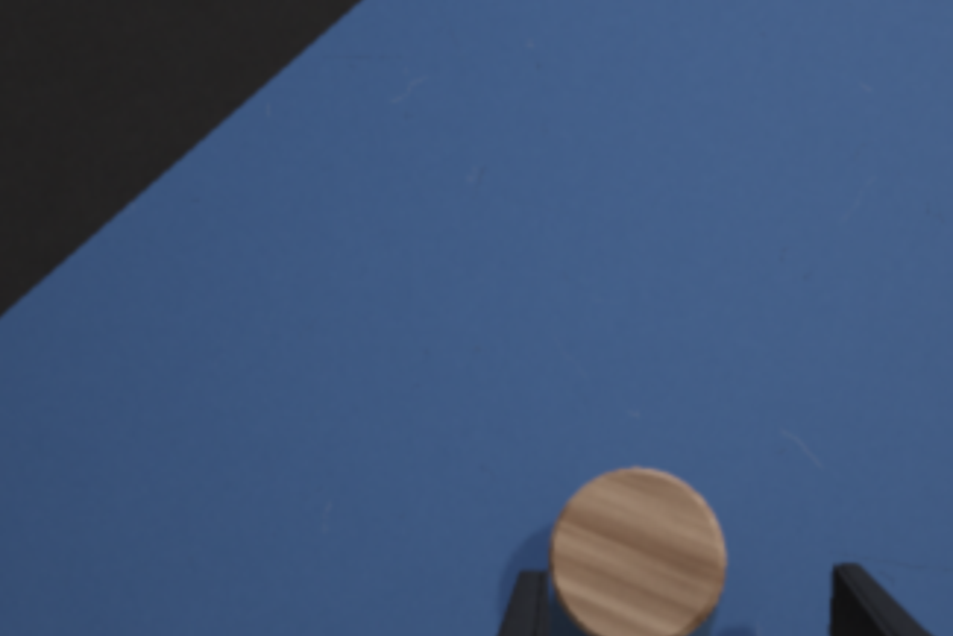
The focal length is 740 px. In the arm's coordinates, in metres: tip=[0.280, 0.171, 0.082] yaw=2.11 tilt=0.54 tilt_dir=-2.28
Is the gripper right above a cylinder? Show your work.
Cylinder: pixel (637, 558)
Spot straight below the gripper: (691, 602)
Gap right in the picture ≈ -0.011 m
Gap up in the picture ≈ 0.009 m
Picture right, in the arm's axes = (cos(yaw), sin(yaw)) = (cos(2.11), sin(2.11)) = (-0.513, 0.858)
Picture up, in the arm's axes = (-sin(yaw), cos(yaw)) = (-0.858, -0.513)
Move = gap right · picture right + gap up · picture up = -0.011 · (-0.513, 0.858) + 0.009 · (-0.858, -0.513) = (-0.002, -0.014) m
Goal = tip + move = (0.280, 0.171) + (-0.002, -0.014) = (0.278, 0.157) m
Distance to move = √((-0.002)² + (-0.014)²) = 0.014 m
Lined up (within 0.02 m)? 0.014 < 0.02, so yes
